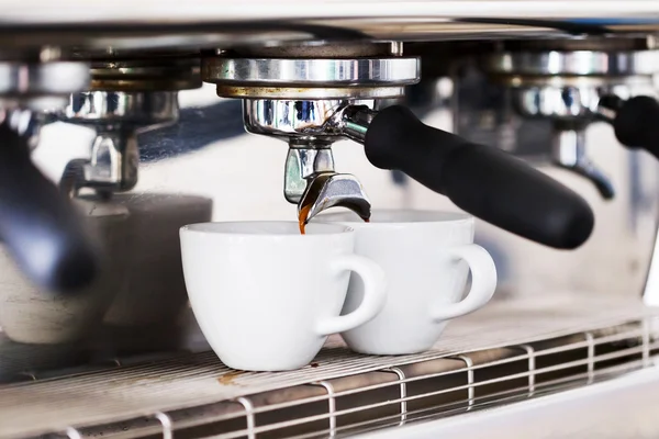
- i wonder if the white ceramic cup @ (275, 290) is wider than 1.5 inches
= Yes.
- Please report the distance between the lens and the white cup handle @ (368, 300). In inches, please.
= 29.2
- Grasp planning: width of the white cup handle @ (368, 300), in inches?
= 1.0
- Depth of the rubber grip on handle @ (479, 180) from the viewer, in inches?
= 26.9
